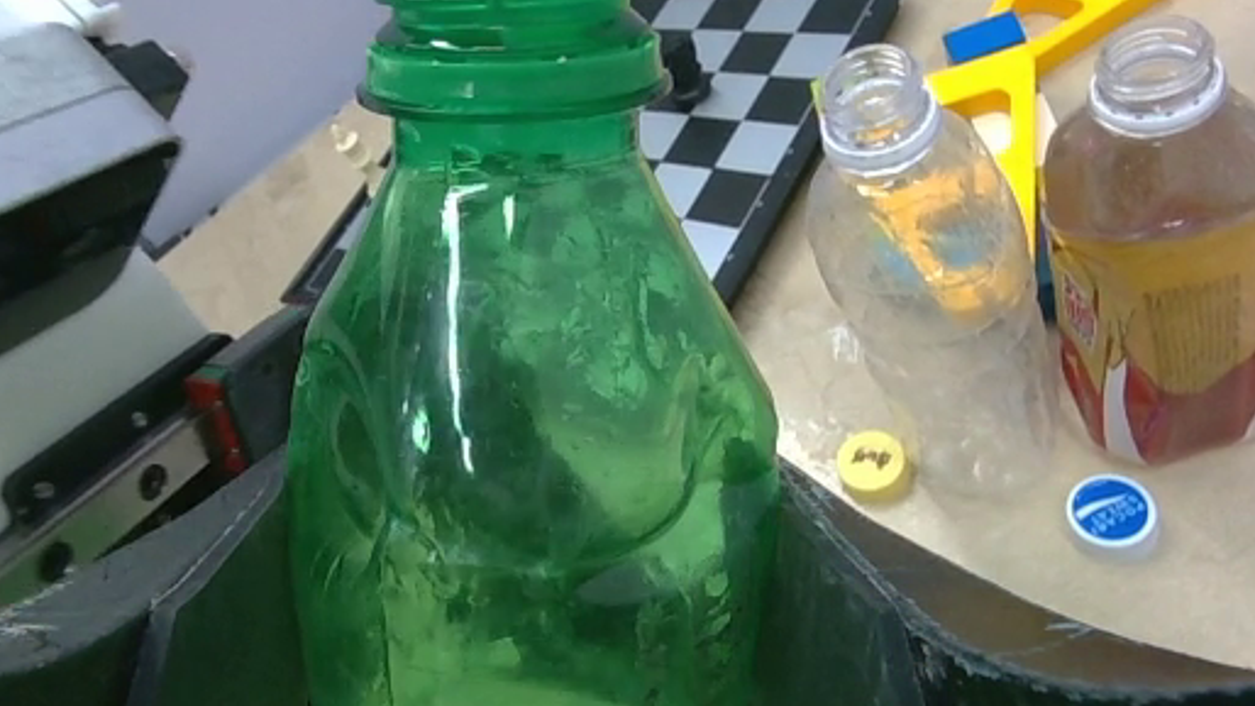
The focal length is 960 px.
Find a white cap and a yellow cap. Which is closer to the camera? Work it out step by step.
White cap: pixel (1112, 511), depth ≈ 34.8 cm
Yellow cap: pixel (872, 462), depth ≈ 40.6 cm
Compare the depths: 34.8 < 40.6
Closer: white cap
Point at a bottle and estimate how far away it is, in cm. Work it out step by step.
Location: (916, 218)
Edge pixels: (846, 314), (1024, 227)
Size in pixels = √((1024 − 846)² + (314 − 227)²) = 198 px
Actual size ≈ 5.8 cm
Depth = focal length × actual size ÷ size in pixels = 960 × 5.8 ÷ 198 = 28.1 cm
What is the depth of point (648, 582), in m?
0.097
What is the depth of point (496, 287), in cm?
9.1
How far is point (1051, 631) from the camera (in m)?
0.074
